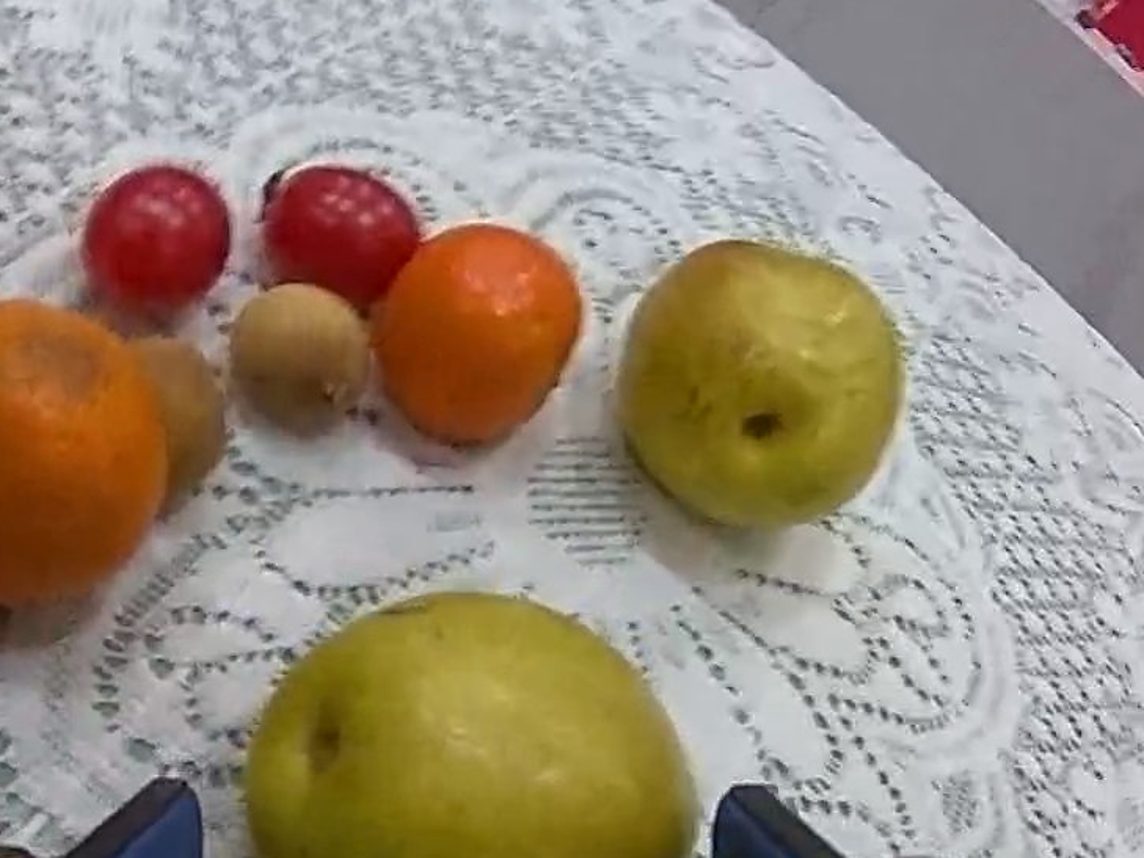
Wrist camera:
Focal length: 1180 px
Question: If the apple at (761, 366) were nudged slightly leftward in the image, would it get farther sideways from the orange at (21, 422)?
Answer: No

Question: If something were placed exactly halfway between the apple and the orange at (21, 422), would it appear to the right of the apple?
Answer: No

